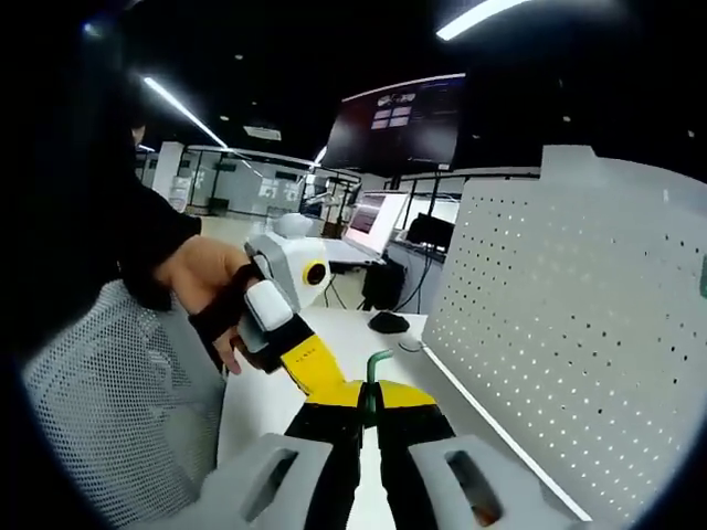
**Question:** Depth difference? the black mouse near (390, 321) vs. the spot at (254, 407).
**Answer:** 0.328 m

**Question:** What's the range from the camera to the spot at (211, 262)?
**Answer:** 0.165 m

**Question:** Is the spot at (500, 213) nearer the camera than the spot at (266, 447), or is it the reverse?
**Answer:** The spot at (266, 447)

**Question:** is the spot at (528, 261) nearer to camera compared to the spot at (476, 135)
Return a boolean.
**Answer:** True

